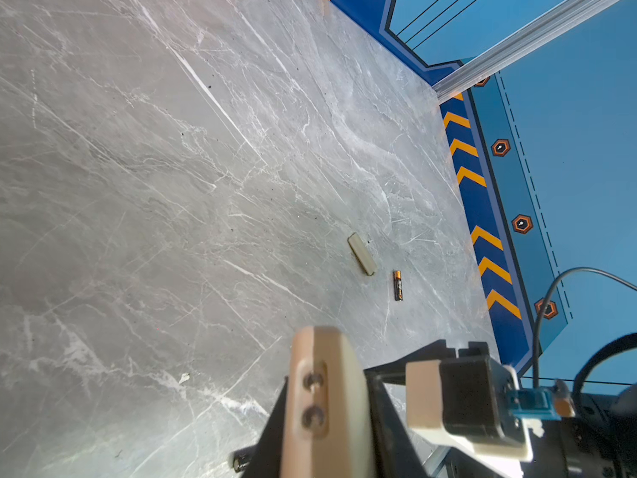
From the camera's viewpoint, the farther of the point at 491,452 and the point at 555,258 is the point at 555,258.
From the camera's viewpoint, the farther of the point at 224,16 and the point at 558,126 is the point at 558,126.
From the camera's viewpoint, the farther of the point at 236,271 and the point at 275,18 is the point at 275,18.
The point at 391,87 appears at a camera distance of 59 cm.
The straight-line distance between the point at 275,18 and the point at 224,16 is 9 cm.
